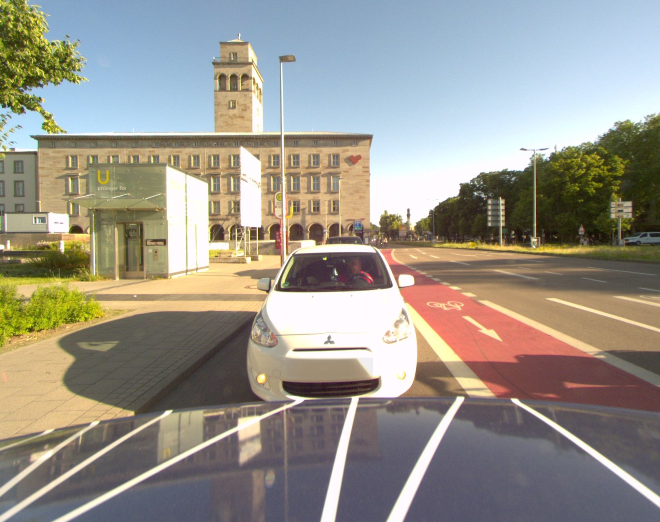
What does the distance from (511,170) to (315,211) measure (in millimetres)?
49535

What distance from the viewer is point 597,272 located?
1133 centimetres

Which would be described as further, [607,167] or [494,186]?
[494,186]

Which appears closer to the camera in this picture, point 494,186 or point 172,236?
point 172,236

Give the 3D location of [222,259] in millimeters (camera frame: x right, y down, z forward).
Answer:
(-6282, -120, 19210)

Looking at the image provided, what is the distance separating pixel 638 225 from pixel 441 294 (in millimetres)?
95628

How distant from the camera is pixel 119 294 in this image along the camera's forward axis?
31.7ft

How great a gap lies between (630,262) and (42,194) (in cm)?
7994

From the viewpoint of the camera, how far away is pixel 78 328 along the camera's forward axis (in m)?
5.96

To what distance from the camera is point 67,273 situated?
48.0ft

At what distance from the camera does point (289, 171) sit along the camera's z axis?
183 feet

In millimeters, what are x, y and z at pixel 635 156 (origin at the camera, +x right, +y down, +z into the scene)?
(60963, -20713, 55652)

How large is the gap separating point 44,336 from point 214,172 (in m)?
56.1

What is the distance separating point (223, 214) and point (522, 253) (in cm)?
4881

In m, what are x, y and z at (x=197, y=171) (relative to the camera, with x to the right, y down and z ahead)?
(-23.30, -16.17, 56.87)

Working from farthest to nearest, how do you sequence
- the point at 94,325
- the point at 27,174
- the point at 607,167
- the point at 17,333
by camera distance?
the point at 27,174 > the point at 607,167 > the point at 94,325 > the point at 17,333

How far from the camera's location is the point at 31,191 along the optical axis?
206 feet

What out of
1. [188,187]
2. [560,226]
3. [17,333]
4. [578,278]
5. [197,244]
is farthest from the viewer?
[560,226]

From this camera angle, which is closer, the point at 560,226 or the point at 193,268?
the point at 193,268

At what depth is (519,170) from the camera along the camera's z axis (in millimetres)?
66901

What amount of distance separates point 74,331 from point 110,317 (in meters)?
1.10

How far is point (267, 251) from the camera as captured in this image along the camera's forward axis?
93.9 feet

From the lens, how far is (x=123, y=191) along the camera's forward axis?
11.8m
